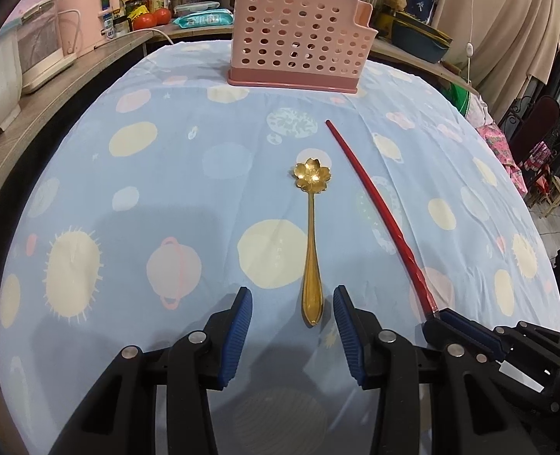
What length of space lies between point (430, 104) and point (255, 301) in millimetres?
458

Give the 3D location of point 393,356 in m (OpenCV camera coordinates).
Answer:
(0.037, 0.042, 0.063)

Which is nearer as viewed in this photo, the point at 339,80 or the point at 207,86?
the point at 207,86

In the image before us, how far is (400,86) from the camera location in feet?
1.186

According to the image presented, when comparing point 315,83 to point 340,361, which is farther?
point 315,83

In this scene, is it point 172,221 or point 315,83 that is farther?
point 315,83

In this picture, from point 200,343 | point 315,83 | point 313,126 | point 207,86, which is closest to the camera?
point 200,343

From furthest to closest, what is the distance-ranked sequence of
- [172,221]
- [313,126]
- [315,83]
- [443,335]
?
[315,83] > [313,126] > [172,221] > [443,335]

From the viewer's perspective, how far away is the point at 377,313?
0.128 m

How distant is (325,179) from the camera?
0.578ft

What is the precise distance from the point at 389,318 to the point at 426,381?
0.228 feet

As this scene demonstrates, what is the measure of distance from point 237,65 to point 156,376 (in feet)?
1.003

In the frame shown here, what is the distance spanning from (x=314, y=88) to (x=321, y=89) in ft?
0.033

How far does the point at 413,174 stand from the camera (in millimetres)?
203

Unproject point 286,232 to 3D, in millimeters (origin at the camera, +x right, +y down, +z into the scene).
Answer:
(4, 3, 153)

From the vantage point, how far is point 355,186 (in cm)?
18.2

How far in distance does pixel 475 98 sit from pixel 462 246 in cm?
105.1

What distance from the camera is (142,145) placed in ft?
0.599

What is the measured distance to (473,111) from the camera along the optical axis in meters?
0.660

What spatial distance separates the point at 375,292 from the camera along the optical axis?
0.445ft

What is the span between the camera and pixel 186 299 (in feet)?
0.399

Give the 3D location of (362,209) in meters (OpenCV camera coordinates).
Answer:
(0.062, -0.013, 0.170)
